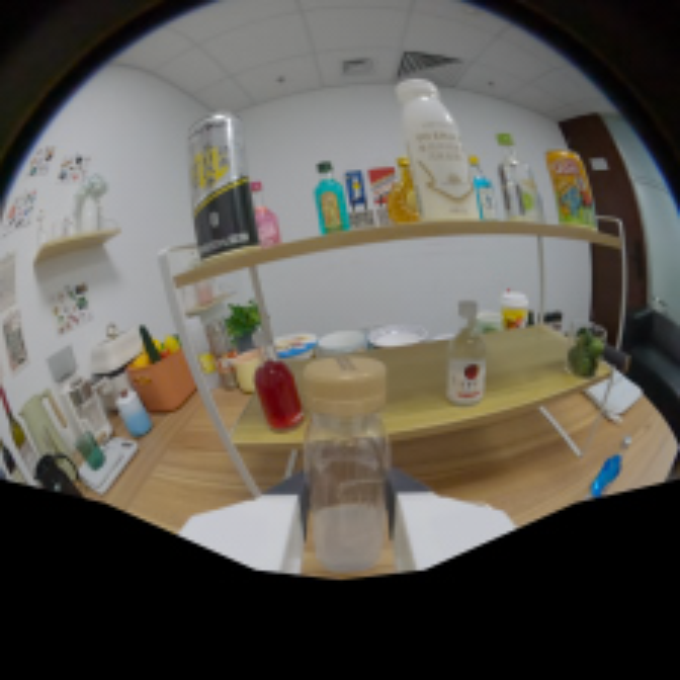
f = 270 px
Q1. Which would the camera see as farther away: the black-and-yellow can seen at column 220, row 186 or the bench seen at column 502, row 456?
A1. the bench

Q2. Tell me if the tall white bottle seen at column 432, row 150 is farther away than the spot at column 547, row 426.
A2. nope

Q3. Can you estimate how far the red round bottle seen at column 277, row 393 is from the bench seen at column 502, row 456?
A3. 348 millimeters

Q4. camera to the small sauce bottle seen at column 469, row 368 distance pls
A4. 216 millimeters

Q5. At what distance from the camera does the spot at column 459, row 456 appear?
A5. 356 millimeters

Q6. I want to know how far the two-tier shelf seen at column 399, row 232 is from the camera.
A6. 163 millimeters

